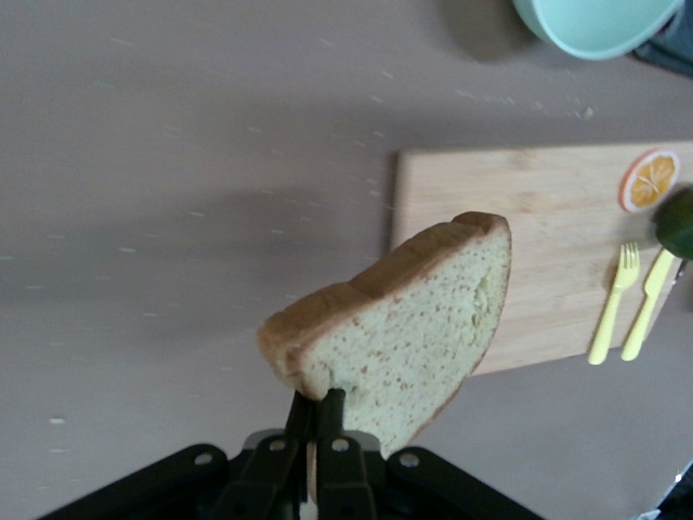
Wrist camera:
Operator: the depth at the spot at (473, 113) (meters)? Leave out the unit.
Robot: 0.312
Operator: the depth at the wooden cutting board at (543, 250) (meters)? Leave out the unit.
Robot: 0.377
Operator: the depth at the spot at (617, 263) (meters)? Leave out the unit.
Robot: 0.409
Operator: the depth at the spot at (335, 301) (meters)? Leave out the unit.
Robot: 0.154
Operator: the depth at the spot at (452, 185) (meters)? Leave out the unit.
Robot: 0.320
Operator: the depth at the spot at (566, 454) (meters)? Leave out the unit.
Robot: 0.602
